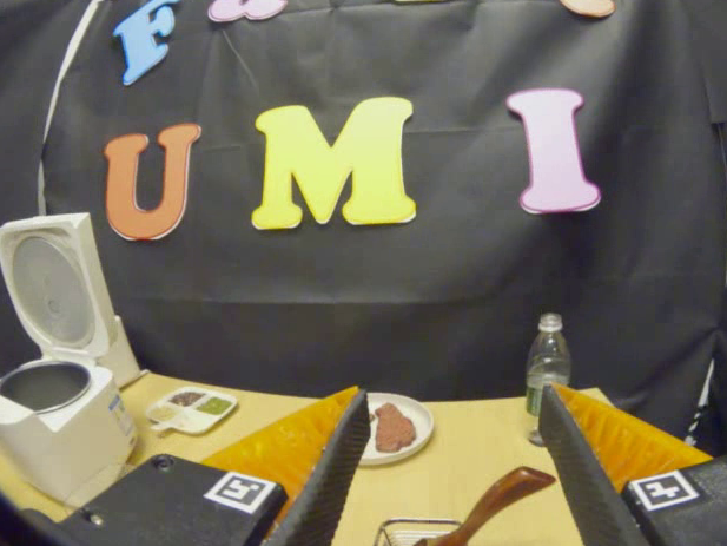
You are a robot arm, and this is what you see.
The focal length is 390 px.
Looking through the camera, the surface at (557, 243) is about 27.4 inches away.
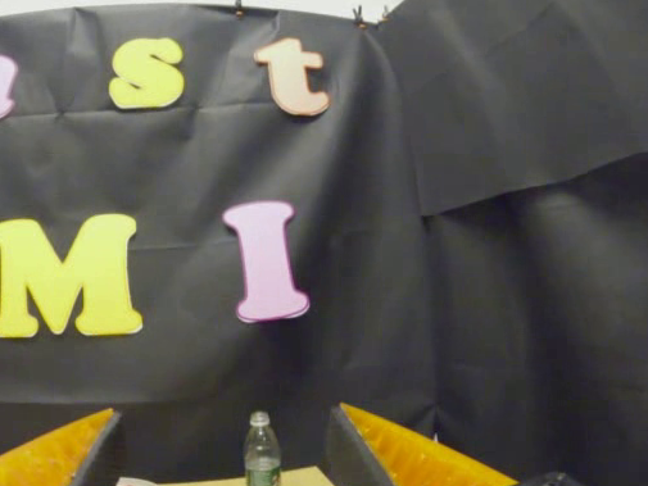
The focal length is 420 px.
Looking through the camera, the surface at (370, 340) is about 40.2 inches away.
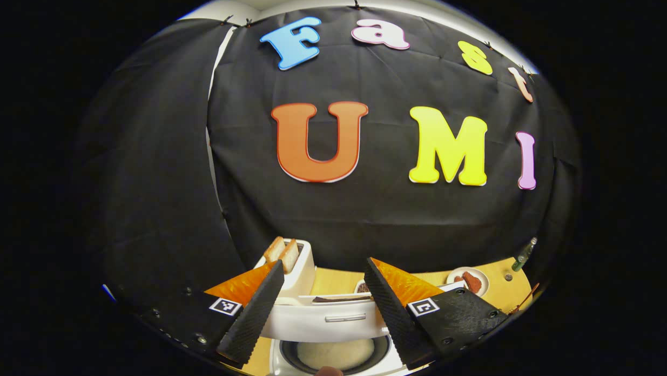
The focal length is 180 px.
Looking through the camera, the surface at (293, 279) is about 12.8 inches away.
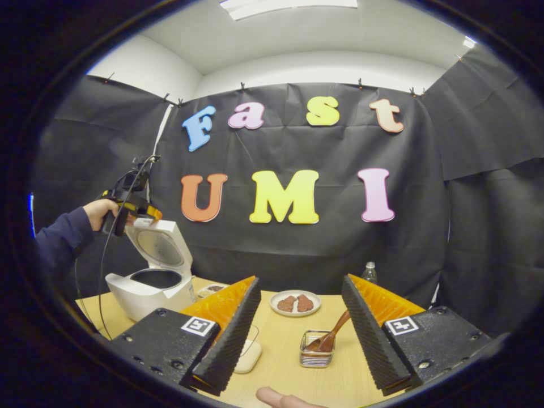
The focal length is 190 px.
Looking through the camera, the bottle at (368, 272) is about 20.9 inches away.
